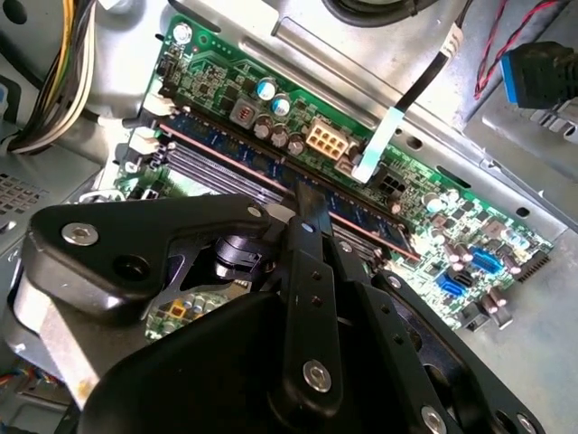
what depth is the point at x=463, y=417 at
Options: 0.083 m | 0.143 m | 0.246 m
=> 0.083 m
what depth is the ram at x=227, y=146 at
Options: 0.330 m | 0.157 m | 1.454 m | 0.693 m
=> 0.157 m
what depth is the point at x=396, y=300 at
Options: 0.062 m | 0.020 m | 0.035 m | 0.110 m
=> 0.110 m
